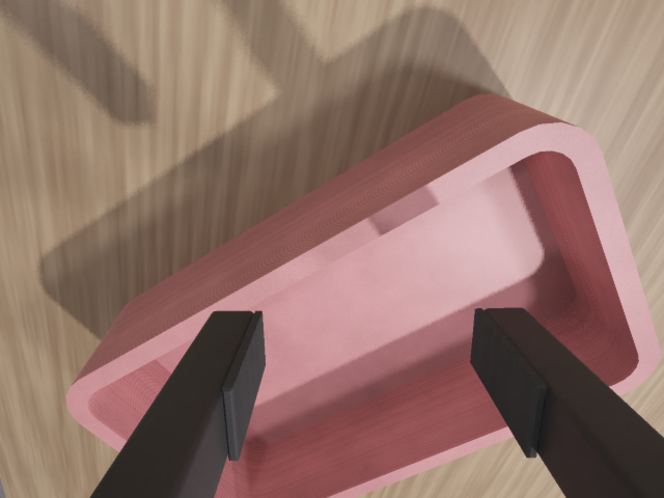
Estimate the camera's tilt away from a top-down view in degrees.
29

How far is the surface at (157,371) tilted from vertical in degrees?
0

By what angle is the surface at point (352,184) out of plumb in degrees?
0

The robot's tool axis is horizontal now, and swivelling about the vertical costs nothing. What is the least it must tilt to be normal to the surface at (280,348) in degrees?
90

